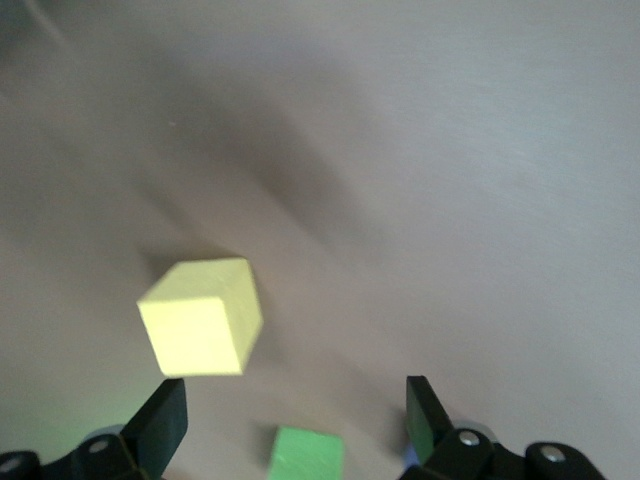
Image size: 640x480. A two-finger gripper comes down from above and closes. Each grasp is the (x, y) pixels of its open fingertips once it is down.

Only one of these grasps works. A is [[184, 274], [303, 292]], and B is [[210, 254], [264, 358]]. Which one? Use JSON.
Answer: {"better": "B", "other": "finger_hits_object"}

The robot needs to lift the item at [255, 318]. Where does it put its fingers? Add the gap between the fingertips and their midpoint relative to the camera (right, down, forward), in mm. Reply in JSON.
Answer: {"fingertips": [[209, 256], [264, 356]], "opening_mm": 86, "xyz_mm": [-59, 48, 272]}

